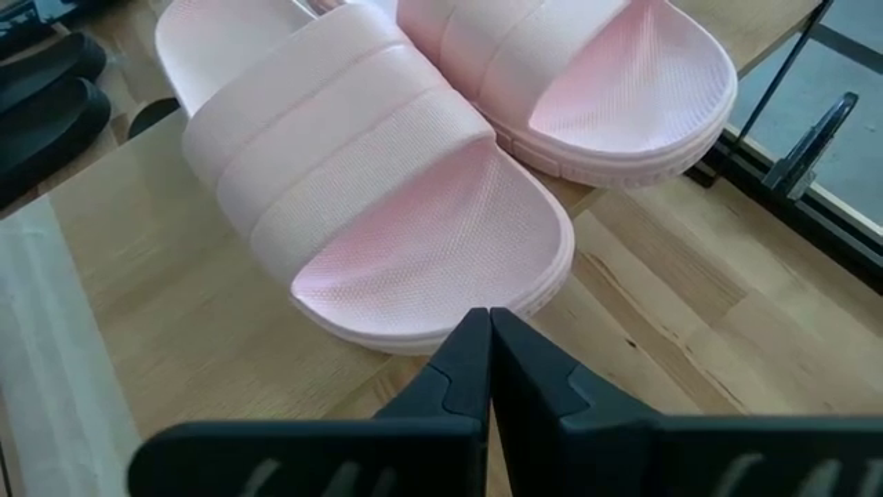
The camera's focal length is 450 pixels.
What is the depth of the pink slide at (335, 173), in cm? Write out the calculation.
Actual span ≈ 9.0 cm
Edge pixels: (251, 248), (443, 78)
Apparent span = √((443 − 251)² + (248 − 78)²) = 256 px
Distance from the camera = focal length × actual span ÷ apparent span = 450 × 9.0 ÷ 256 = 15.8 cm
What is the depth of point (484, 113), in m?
0.181
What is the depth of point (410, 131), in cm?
14.6
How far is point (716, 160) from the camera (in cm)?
34.6
